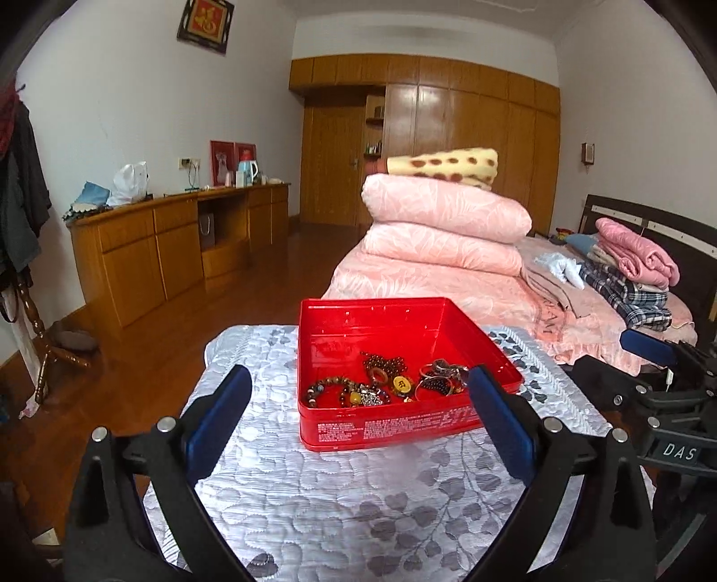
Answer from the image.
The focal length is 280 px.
1. What's the depth of the surface at (358, 198) in this frame?
1. 24 inches
2. 45 inches
3. 83 inches
4. 153 inches
4
2. Judging by depth only, is the surface at (446, 121) nearer to the viewer than the silver leaf-quilted tabletop located at (358, 506)?
1. Yes
2. No
2
3. As seen in the photo, which lies farther from the camera: the surface at (209, 425) or the surface at (387, 245)?
1. the surface at (387, 245)
2. the surface at (209, 425)
1
4. Looking at this photo, what's the depth of the surface at (222, 322)?
1. 107 inches
2. 53 inches
2
